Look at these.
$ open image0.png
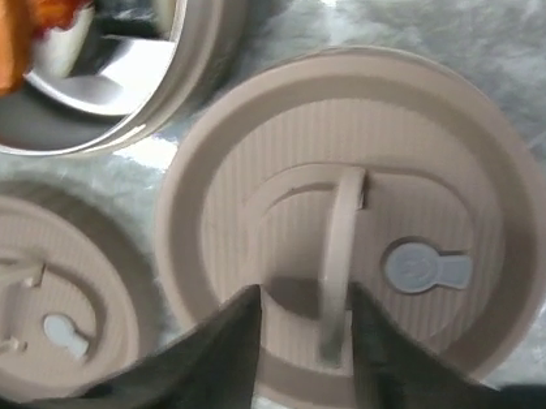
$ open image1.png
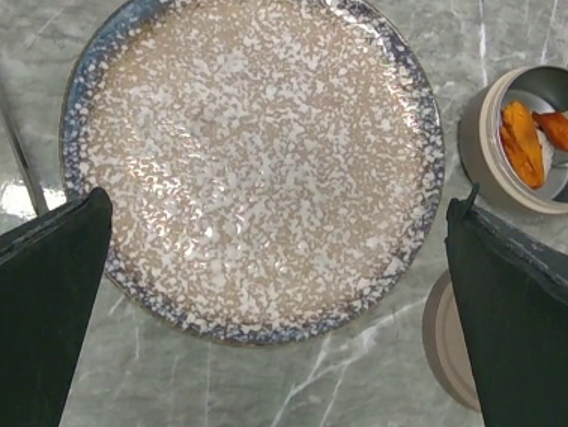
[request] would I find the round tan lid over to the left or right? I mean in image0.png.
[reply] right
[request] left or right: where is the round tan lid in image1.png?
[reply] right
